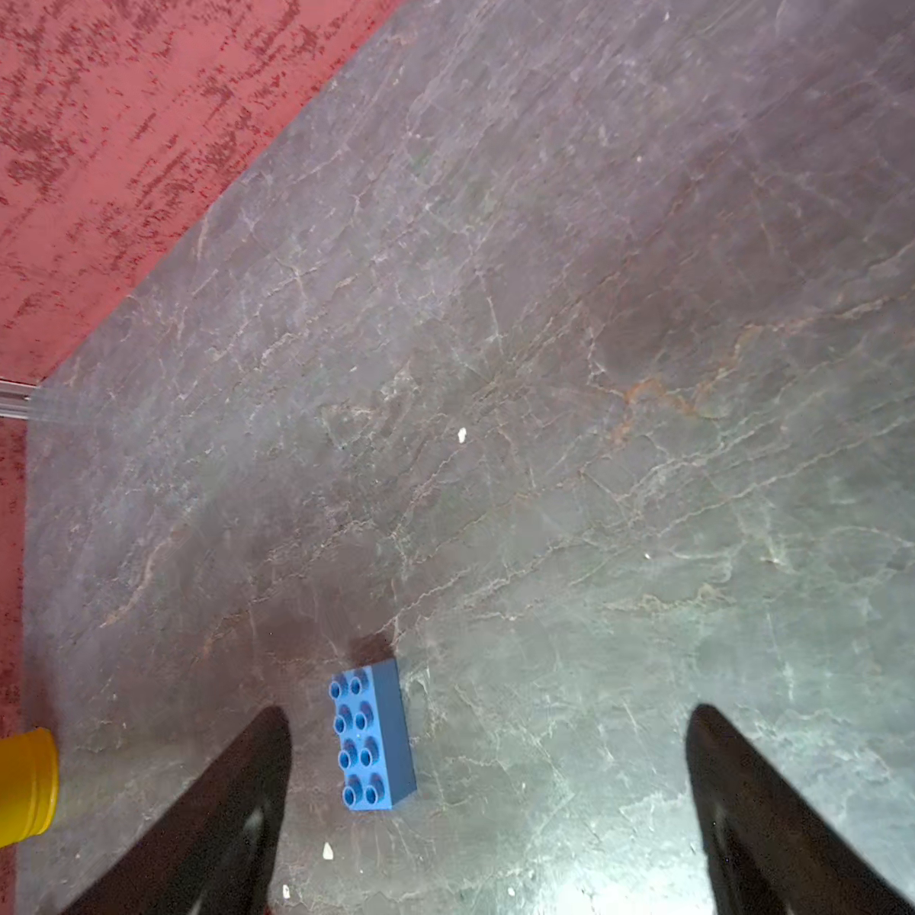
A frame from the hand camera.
Question: depth from camera for the studs-up blue brick
Answer: 10.4in

Question: How about the studs-up blue brick, does it exceed 3in across?
Answer: no

